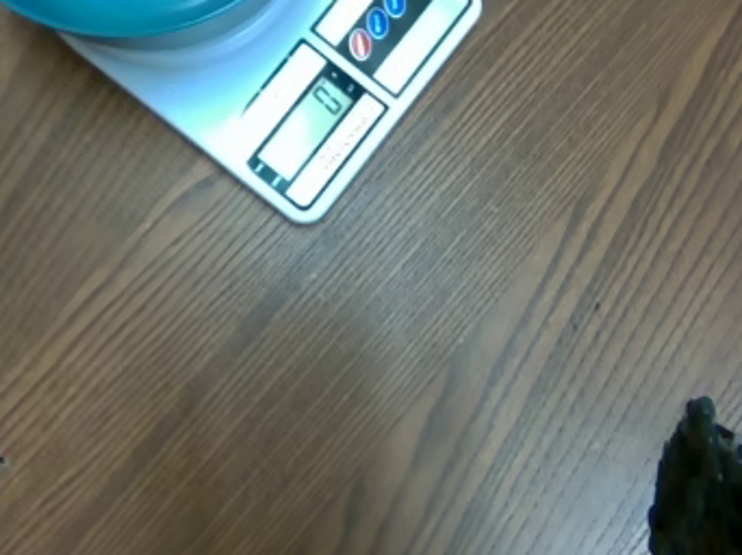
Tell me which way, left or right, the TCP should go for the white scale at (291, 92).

left

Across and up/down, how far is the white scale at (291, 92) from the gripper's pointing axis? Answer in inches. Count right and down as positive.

[-0.8, 1.3]

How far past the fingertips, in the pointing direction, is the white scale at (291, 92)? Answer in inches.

10.4

